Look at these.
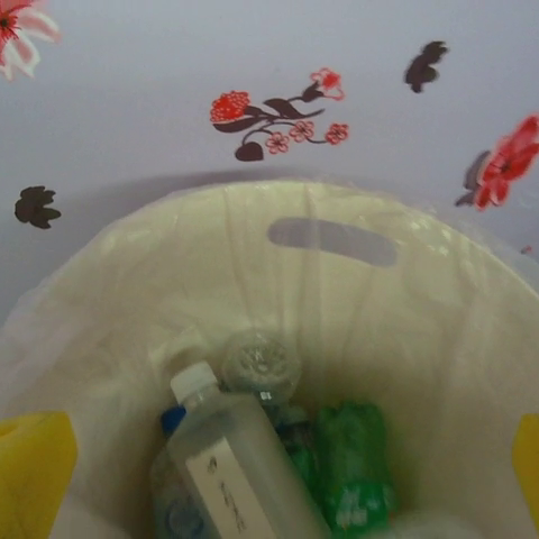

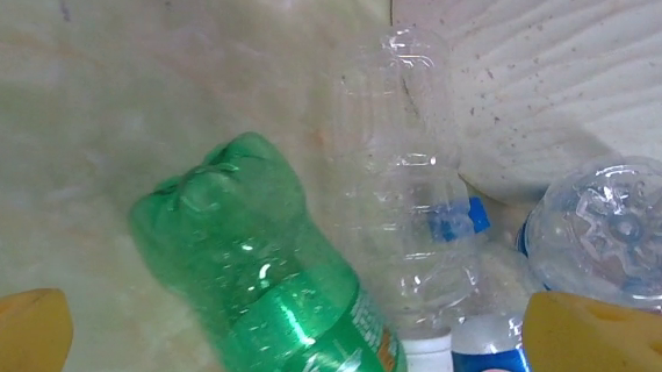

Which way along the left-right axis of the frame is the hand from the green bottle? right
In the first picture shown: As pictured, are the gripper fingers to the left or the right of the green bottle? left
